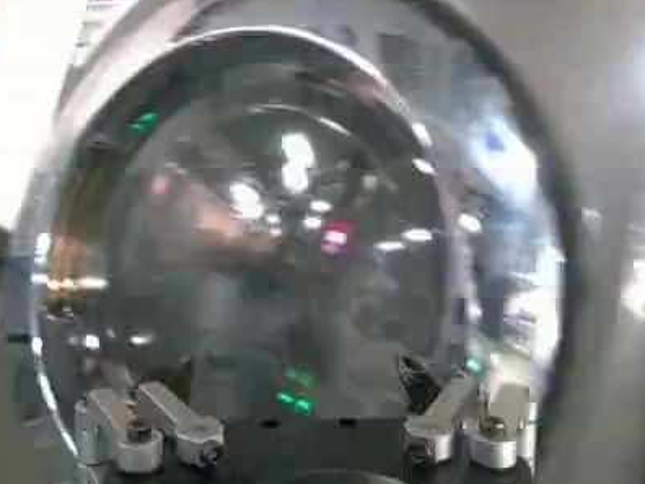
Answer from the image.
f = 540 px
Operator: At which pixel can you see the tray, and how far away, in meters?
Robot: I can't tell, because I don't see any tray.
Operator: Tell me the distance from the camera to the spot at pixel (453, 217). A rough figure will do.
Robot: Estimated at 0.43 metres.
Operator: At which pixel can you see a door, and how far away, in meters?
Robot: (269, 211), 0.53 metres
